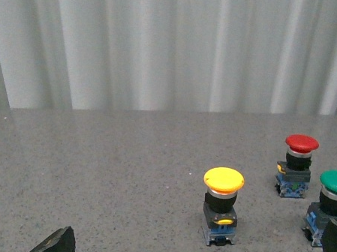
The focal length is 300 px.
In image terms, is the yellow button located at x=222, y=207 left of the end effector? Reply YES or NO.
NO.
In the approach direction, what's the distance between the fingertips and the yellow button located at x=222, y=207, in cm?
Close to 16 cm.
